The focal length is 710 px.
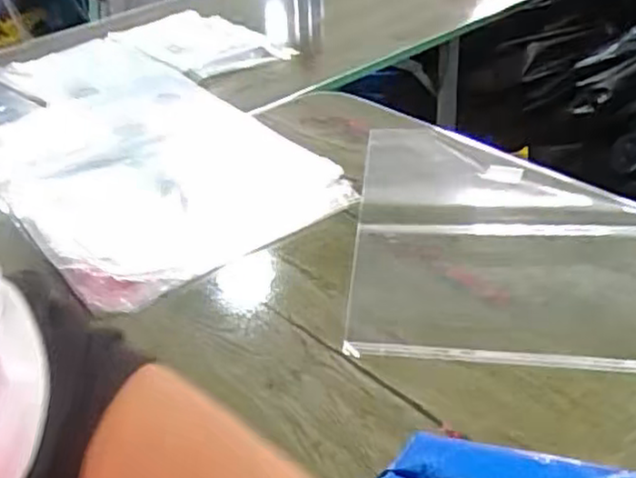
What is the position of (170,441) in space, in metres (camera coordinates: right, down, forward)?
(-0.065, 0.088, 0.308)

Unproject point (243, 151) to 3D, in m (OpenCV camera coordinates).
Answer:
(-0.090, -0.106, 0.847)

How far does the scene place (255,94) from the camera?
1099 millimetres

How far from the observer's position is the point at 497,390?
55.9 cm

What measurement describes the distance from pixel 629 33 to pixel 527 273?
44.18 inches

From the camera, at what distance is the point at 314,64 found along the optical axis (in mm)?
1119

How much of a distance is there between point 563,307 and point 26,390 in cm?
47.8

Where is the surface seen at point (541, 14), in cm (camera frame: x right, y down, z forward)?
(48.2, -48.8, 156.4)

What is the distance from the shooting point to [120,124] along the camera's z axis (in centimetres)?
93.2

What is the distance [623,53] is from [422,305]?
116.9cm

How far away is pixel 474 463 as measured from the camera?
0.40 m

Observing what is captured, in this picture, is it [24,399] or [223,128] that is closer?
[24,399]

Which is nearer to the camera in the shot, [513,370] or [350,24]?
[513,370]

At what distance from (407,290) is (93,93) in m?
0.61

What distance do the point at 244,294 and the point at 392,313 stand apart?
137 mm

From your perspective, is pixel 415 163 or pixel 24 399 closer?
pixel 24 399

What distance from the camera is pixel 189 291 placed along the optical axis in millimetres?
667

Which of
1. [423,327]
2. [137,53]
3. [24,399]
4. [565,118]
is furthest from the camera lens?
[565,118]

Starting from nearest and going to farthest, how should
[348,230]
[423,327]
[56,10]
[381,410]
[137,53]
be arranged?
1. [381,410]
2. [423,327]
3. [348,230]
4. [137,53]
5. [56,10]

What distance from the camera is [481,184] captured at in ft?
2.65

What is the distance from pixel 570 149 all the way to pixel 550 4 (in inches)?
12.65

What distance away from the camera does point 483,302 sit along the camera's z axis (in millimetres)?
644

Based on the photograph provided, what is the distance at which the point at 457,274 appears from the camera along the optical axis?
681mm
